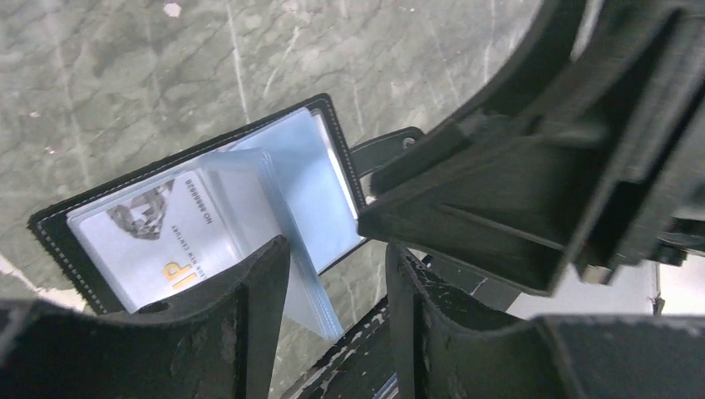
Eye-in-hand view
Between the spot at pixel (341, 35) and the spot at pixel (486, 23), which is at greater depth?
the spot at pixel (486, 23)
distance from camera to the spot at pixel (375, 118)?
24.9 centimeters
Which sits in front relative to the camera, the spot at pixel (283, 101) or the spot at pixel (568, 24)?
the spot at pixel (568, 24)
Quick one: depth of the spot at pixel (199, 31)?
17.9 centimeters
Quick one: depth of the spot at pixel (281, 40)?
20.3 centimeters
